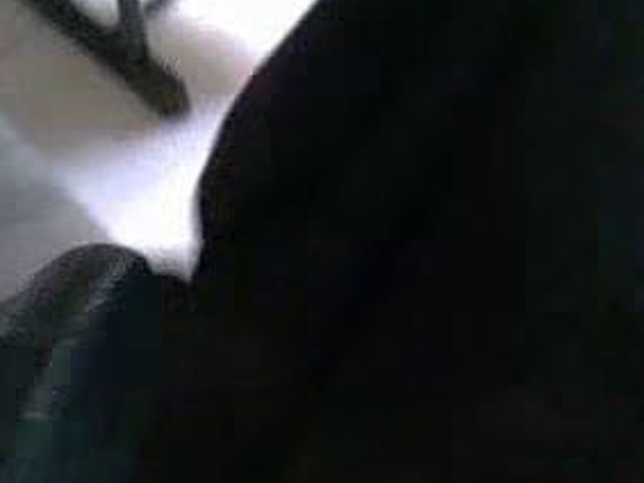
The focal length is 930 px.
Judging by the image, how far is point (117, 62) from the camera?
965mm

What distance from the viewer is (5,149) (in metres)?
0.54

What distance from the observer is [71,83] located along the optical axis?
0.96 m

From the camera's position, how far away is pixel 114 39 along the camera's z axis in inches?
37.85

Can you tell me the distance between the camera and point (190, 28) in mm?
1028

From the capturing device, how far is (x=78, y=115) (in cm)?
94.4

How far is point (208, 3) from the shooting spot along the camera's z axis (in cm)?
104.6

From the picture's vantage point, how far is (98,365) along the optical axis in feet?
0.27

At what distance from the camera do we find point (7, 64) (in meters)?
0.96
